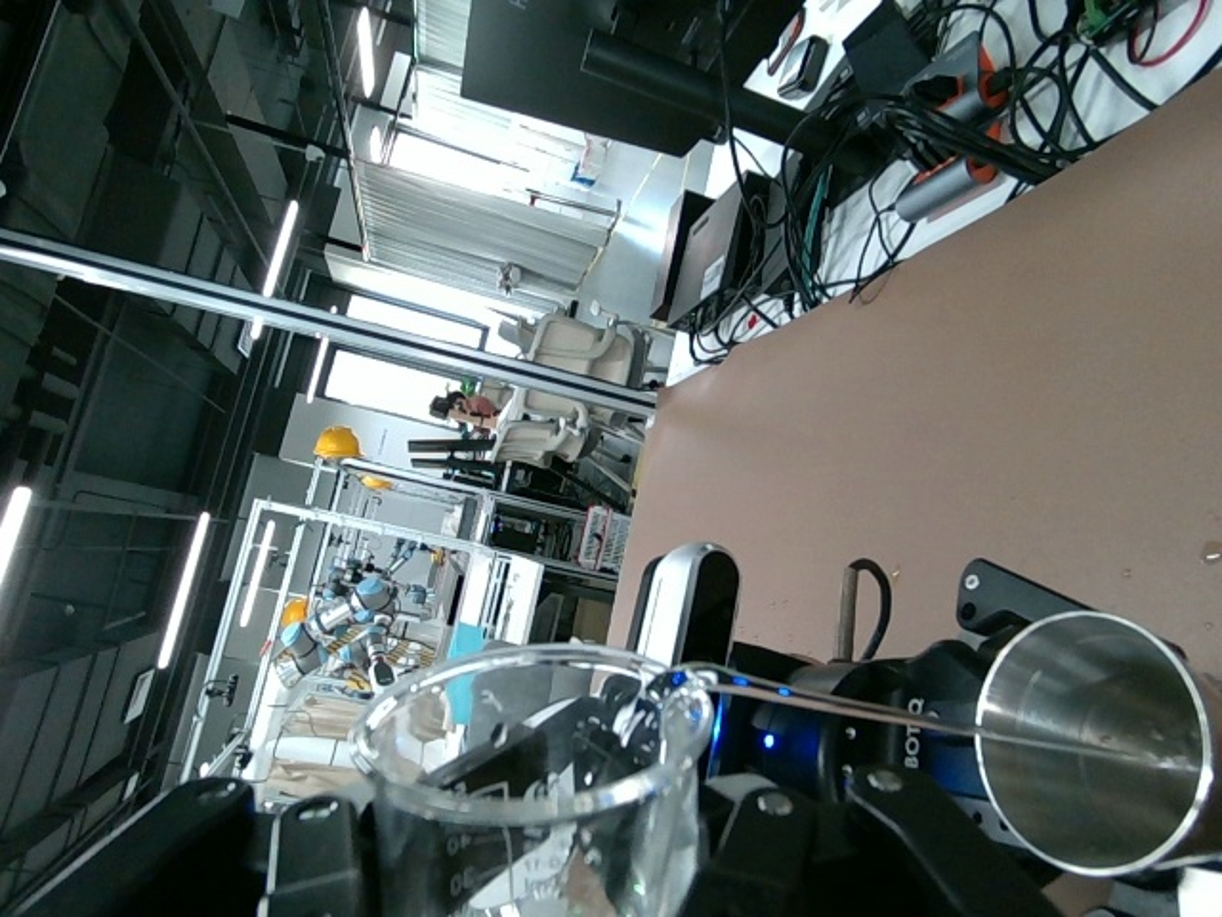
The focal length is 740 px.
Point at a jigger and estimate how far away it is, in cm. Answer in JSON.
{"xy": [1093, 734], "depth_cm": 16.5}
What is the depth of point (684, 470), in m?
1.14
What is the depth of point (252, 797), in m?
0.10
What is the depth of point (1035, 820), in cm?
15.9
